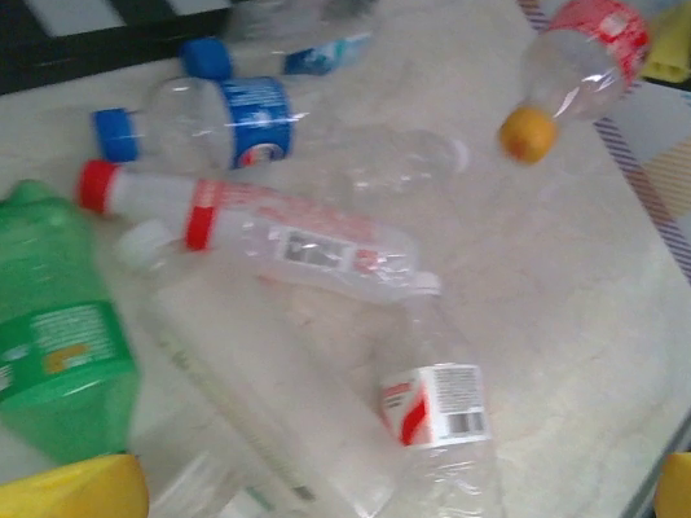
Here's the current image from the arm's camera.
**Question:** For the gripper to line up with the orange cap at 526,134, what vertical move in the gripper frame is needed?
A: down 1.1 in
B: up 1.1 in
**Answer:** B

**Question:** How far into the scene is the orange cap at 526,134, counting from the camera?
A: 22.9 in
B: 10.8 in
**Answer:** B

**Question:** What side-to-side motion aligns the claw with the green bottle at 48,354?
A: right 5.9 in
B: left 5.9 in
**Answer:** B

**Question:** Give me the range from the camera to the red-and-white label at 435,418.
A: 7.1 in
B: 12.1 in
**Answer:** B

**Question:** For alignment with the red-and-white label at 435,418, would you move the gripper left or right?
A: left
B: right
**Answer:** B

**Question:** What's the remaining forward stroke to the green bottle at 48,354?
A: 4.5 in
B: 9.1 in
**Answer:** A

